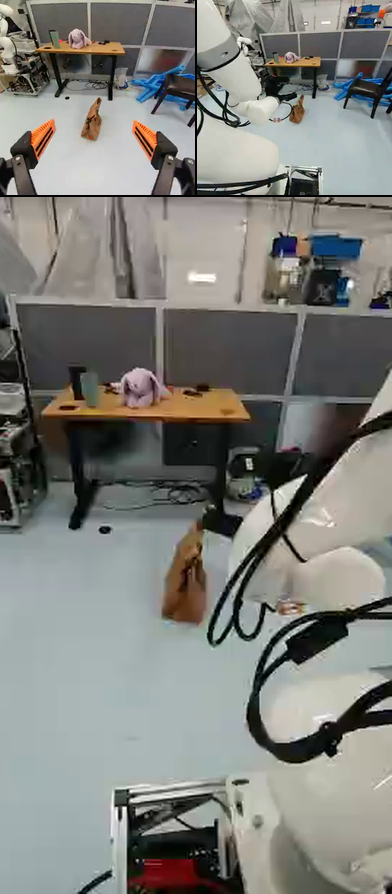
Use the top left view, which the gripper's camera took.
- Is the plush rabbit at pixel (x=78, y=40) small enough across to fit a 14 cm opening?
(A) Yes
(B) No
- B
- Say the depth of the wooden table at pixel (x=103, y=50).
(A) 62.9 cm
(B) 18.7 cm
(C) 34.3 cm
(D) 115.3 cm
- D
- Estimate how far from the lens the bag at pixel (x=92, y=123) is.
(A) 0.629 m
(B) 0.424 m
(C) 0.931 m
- C
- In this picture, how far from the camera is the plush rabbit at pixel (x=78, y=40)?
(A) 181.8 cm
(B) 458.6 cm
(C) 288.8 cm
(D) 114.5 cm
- D
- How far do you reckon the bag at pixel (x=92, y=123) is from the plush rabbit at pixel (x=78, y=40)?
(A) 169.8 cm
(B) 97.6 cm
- B
